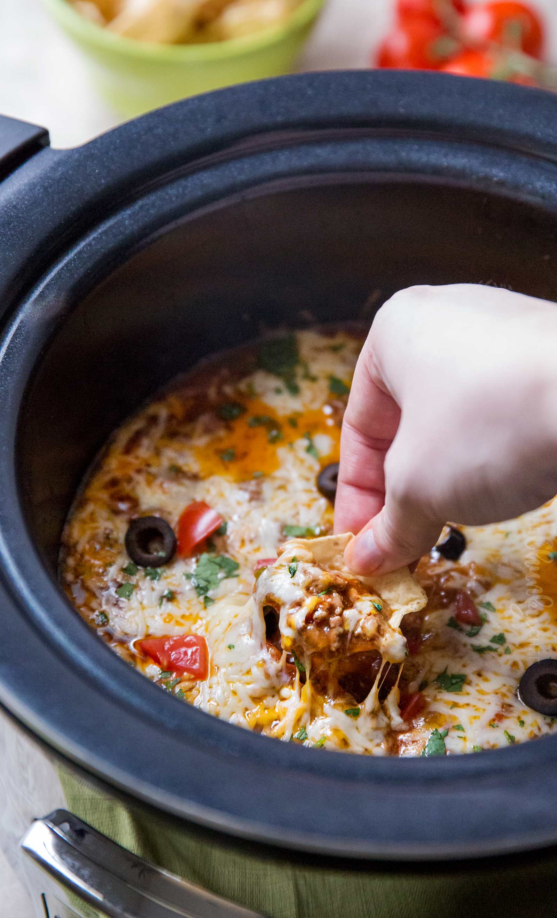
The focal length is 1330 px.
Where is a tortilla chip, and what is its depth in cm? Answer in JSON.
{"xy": [381, 584], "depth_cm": 47.3}
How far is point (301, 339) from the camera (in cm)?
59.6
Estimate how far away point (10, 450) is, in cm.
43.8
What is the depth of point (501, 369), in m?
0.379
